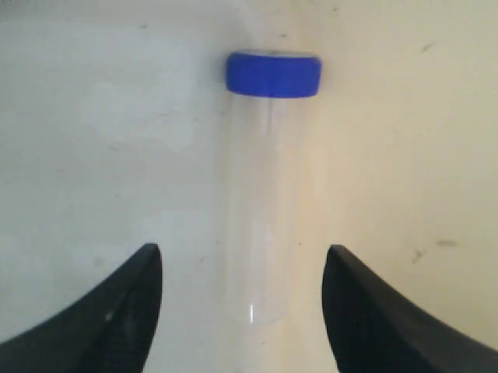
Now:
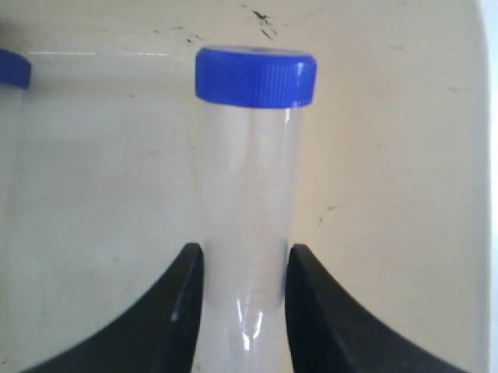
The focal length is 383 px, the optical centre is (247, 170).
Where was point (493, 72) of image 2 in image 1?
out of view
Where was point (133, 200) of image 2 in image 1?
[176, 172]
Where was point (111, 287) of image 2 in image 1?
hidden
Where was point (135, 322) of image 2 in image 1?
on the gripper
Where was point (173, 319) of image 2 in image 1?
on the gripper
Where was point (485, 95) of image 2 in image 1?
out of view
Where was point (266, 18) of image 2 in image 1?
out of view
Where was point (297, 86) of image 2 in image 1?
moved
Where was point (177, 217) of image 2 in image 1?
[226, 203]
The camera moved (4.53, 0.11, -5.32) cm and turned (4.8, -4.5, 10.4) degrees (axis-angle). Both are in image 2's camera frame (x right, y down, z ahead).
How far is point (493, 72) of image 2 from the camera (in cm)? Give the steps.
Same point in image 1: out of view, so can't triangulate
Depth ≈ 30.1 cm
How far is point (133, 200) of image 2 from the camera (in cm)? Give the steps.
Same point in image 1: (176, 172)
Lens distortion: small
Without the rotation = (176, 172) rotated by (-4.8, 4.5, -10.4) degrees = (211, 214)
Shift in x = 211 − 133 = 78 px
Pixels from centre = 211 − 247 = -36 px
Depth = (focal length × move right − pixels from centre × move ahead) ÷ shift = (383 × 4.53 − (-36) × (-5.32)) ÷ 78 = (1734.99 − 191.52) ÷ 78 = 1543.47 ÷ 78 = 19.8 cm
